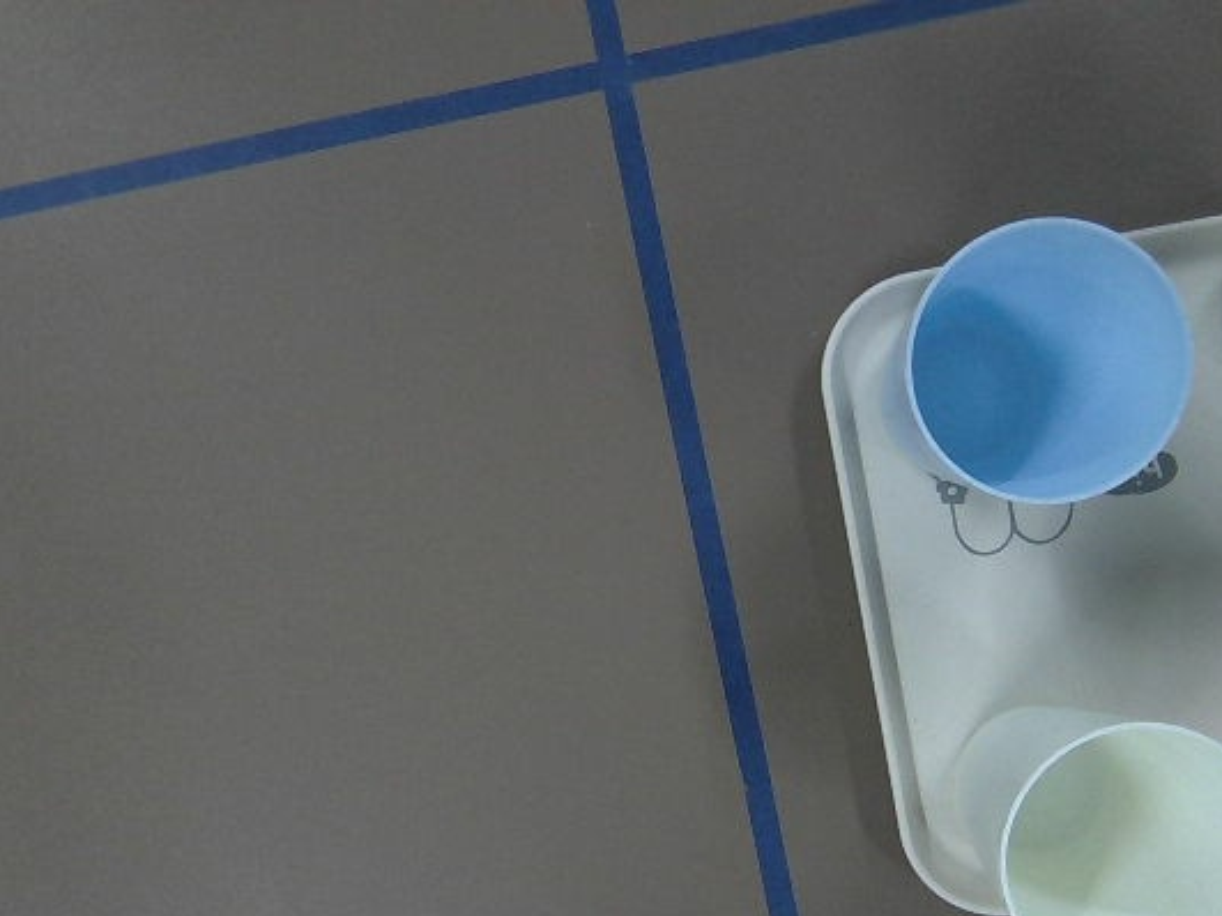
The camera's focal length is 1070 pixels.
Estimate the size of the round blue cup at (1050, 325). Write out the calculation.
Real span ≈ 8.0 cm
Endpoints: (1050, 217), (1050, 502)
Span in the image = 502 - 217 = 285 px
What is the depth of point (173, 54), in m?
0.374
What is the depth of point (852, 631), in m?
0.378
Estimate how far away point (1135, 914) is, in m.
0.324
